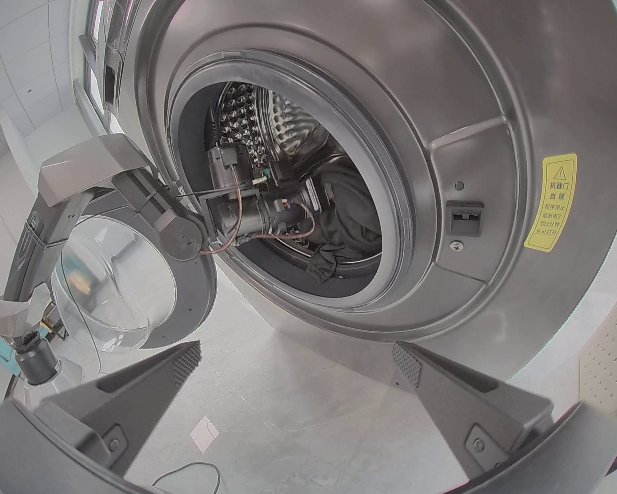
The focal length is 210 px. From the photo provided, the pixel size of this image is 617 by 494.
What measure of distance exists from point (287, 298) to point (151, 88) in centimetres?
37.8

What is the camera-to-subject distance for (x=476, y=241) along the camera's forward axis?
108 millimetres

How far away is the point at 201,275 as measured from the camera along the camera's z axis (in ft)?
1.231

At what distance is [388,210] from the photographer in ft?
0.421

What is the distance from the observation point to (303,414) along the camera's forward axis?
0.430 meters

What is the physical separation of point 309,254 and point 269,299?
12.8cm

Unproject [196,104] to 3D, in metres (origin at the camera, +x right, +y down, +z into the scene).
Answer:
(-0.116, -0.150, 0.171)

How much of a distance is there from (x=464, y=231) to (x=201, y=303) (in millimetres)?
459

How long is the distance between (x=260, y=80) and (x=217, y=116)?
0.568 ft

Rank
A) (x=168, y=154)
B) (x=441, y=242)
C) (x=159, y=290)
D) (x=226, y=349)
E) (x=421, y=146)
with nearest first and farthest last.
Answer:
(x=421, y=146)
(x=441, y=242)
(x=168, y=154)
(x=159, y=290)
(x=226, y=349)

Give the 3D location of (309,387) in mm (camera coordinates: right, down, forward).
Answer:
(8, 366, 482)

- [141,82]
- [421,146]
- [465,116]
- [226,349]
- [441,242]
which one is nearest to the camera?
[465,116]

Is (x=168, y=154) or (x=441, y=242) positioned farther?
(x=168, y=154)

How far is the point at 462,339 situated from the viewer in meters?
0.167

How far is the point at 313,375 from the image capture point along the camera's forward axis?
1.655 feet

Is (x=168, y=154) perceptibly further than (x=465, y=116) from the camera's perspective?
Yes

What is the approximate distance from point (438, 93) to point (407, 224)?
3.12 inches

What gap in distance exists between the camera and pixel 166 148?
0.247 metres

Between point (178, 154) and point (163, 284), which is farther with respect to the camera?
point (163, 284)

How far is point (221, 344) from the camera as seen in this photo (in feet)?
2.266

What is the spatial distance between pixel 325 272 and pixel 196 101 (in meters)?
0.293

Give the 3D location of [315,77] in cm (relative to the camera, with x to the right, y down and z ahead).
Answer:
(0.5, -9.1, 9.2)

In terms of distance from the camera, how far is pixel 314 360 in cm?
53.7
